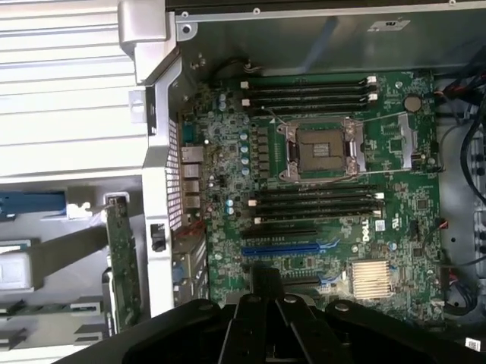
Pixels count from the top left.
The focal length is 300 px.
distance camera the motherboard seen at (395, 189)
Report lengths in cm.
~35.6 cm
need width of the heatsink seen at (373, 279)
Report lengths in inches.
~1.8 in
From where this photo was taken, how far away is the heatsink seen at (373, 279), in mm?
~352 mm
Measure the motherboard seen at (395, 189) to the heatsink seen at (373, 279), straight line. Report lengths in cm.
~11.0 cm
